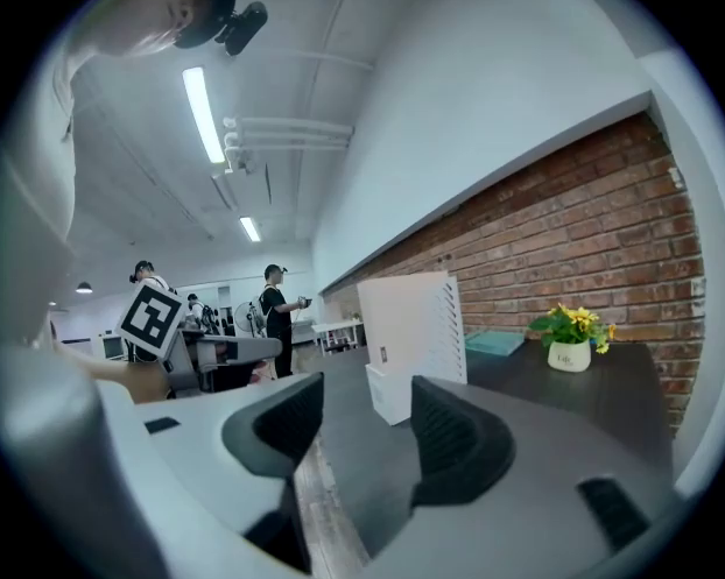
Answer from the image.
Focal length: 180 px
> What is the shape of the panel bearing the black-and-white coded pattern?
Square.
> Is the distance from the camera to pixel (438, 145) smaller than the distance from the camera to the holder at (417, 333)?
no
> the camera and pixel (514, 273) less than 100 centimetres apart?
yes
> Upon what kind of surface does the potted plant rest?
A dark tabletop.
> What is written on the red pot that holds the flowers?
The pot is white or cream, not red; its small lettering is not clearly legible.
